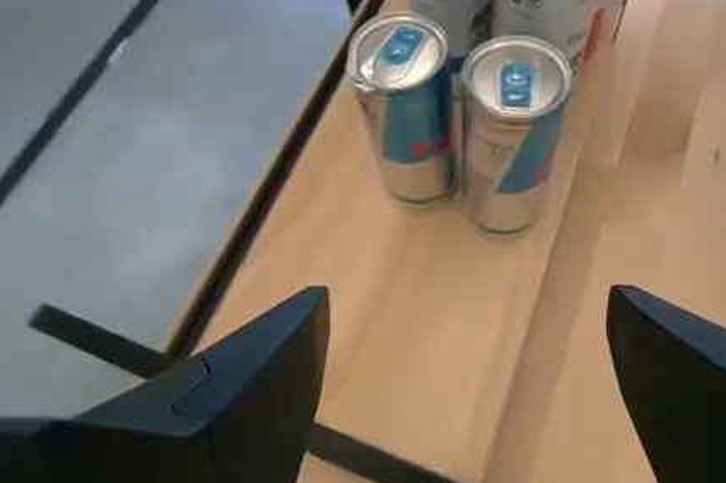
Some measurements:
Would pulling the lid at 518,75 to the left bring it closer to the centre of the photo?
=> yes
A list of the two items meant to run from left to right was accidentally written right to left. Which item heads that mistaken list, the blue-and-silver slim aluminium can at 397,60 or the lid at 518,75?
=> the lid
